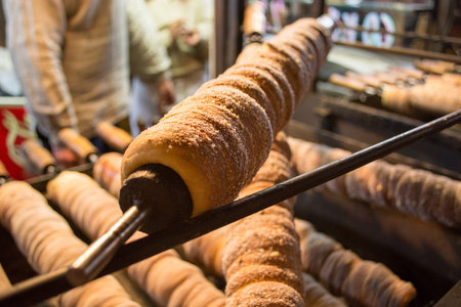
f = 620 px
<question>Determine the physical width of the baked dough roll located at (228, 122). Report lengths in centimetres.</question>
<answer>9.0 centimetres.</answer>
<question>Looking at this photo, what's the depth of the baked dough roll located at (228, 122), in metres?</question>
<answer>0.594 metres.</answer>
